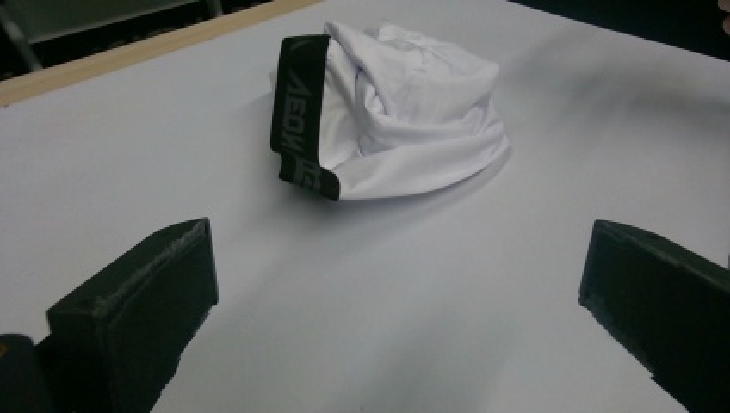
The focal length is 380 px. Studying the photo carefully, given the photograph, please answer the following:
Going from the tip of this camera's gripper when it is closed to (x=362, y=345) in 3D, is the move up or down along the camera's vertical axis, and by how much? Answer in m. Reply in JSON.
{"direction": "down", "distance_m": 0.064}

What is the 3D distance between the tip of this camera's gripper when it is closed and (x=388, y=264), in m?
0.119

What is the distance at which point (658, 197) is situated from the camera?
284 millimetres

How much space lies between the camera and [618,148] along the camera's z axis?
1.062ft

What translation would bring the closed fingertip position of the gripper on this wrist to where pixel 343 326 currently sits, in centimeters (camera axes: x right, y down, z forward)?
(-2.1, 5.6, 8.6)

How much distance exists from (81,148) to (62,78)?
175 mm

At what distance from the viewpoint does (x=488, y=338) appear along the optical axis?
20.0 cm

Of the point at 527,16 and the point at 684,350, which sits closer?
the point at 684,350

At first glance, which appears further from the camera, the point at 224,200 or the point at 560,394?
the point at 224,200

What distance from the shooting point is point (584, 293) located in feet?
0.283

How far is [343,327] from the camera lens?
19.9 cm

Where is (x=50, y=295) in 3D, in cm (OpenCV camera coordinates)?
(-17.1, 4.8, 20.2)

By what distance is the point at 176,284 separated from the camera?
71 mm

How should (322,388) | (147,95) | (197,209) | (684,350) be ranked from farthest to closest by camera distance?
(147,95), (197,209), (322,388), (684,350)

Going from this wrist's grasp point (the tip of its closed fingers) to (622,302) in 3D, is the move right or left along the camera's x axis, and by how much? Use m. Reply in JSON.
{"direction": "right", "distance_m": 0.044}

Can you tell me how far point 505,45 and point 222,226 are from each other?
40.1 cm

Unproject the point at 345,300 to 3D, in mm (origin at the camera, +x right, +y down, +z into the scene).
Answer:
(-11, 53, 210)

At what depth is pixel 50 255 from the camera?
0.219 meters

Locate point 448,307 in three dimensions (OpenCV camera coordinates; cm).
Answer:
(4.7, 5.7, 21.2)

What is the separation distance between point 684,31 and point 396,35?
0.469 m

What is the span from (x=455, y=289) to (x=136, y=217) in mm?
207

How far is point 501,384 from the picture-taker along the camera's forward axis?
7.24 inches

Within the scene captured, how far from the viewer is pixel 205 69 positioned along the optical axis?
1.237ft

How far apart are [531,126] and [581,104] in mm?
78

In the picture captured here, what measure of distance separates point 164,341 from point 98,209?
22.9cm

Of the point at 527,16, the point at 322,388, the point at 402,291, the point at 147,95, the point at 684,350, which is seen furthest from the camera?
the point at 527,16

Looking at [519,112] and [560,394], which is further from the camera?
[519,112]
